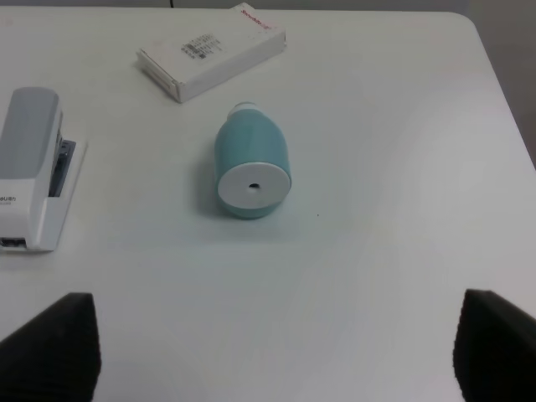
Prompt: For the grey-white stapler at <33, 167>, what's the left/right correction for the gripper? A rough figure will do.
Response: left 18 centimetres

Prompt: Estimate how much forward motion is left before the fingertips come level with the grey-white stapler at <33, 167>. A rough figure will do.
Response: about 27 centimetres

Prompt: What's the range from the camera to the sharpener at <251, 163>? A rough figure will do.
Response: about 38 centimetres

